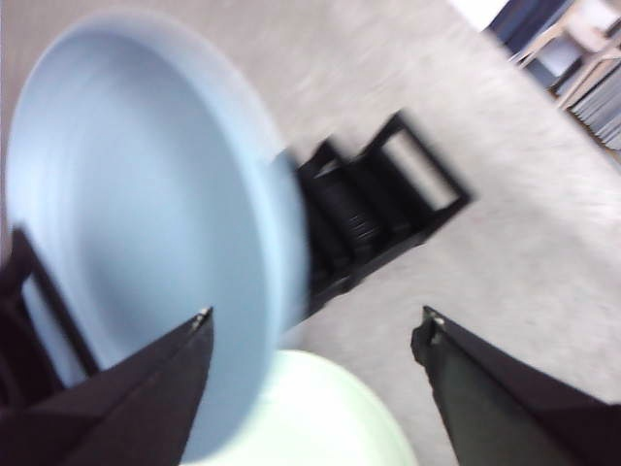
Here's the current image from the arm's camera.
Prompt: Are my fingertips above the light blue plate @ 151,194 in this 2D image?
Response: No.

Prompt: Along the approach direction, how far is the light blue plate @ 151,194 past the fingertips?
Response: 10.3 cm.

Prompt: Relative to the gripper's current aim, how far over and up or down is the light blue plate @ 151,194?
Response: Left by 8.5 cm, up by 1.1 cm.

